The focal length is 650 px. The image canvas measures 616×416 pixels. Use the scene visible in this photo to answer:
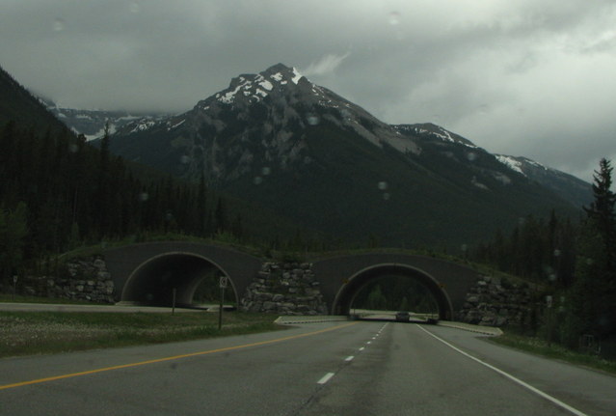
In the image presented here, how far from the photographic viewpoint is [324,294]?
61406 mm

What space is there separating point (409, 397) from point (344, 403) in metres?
1.46

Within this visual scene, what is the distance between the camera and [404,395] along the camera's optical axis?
34.9 feet

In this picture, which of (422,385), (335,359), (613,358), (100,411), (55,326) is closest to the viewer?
(100,411)

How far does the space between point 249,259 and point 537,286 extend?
26.9m

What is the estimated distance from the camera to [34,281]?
59031 millimetres

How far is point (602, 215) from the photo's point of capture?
7481 cm

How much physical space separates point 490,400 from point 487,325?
1941 inches

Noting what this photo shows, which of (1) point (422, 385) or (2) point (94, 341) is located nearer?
(1) point (422, 385)

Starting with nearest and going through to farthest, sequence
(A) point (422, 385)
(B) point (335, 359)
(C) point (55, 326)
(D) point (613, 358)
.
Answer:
1. (A) point (422, 385)
2. (B) point (335, 359)
3. (C) point (55, 326)
4. (D) point (613, 358)

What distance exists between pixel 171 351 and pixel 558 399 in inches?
407

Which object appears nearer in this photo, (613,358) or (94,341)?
(94,341)

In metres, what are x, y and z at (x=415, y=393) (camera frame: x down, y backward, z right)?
(3.10, -10.94, 1.81)

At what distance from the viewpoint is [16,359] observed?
13727 millimetres

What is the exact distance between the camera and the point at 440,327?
5509cm

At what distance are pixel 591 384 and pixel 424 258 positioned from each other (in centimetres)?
4704

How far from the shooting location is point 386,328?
4581 centimetres

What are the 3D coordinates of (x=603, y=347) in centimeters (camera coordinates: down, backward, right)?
(1142, -5338, 2417)

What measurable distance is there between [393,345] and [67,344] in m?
12.9

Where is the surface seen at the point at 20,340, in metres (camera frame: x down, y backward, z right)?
(3.57, -17.66, -7.76)

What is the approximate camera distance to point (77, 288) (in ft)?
199

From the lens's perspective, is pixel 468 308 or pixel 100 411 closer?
pixel 100 411

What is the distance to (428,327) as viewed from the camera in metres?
53.3
